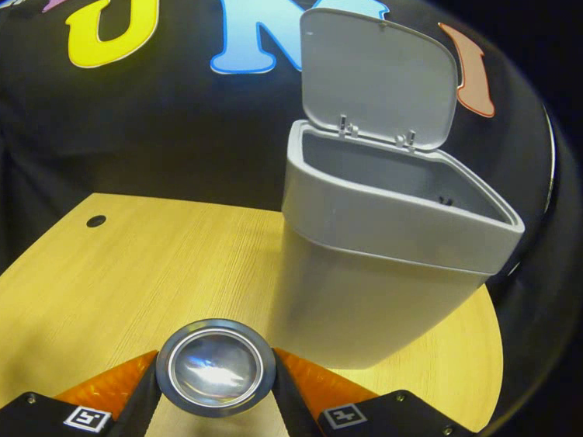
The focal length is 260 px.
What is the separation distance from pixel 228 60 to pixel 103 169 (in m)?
0.465

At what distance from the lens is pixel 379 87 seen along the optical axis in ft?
0.810

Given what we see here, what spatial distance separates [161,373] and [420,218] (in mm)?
180

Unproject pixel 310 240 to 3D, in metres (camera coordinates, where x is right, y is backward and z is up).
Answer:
(0.013, -0.174, -0.017)

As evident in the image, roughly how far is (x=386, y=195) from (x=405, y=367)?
13.31 inches

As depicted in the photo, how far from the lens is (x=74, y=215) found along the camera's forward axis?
0.493 metres

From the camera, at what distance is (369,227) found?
15.5 cm

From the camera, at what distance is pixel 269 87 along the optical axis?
40.3cm

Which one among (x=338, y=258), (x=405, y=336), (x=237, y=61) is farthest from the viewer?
(x=237, y=61)

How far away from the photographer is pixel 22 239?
1.509 ft

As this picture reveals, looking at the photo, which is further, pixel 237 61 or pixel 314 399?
pixel 237 61

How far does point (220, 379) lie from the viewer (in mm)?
94

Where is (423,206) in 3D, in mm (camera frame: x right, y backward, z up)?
(85, -140, 11)

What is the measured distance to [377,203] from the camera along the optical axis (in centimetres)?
14.4

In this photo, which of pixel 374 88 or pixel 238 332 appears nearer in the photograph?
pixel 238 332

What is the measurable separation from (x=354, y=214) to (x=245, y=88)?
390 millimetres

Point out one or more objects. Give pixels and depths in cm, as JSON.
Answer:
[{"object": "table", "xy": [119, 279], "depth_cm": 35.3}, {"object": "bin", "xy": [374, 270], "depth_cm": 17.9}, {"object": "can", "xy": [215, 366], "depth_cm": 9.9}]

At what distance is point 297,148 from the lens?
20.0 cm
